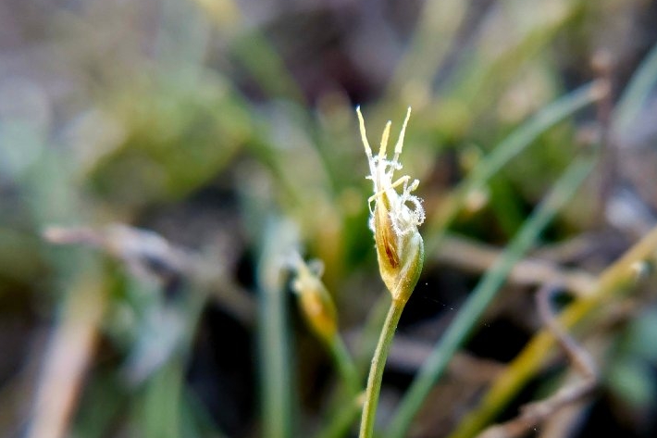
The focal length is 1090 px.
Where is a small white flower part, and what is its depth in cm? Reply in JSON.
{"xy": [393, 208], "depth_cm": 3.6}
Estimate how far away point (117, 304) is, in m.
0.07
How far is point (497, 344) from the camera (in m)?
0.07
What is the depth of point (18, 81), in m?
0.09
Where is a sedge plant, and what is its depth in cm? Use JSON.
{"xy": [400, 286], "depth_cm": 3.7}
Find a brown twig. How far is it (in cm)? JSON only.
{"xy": [160, 260], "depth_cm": 6.5}
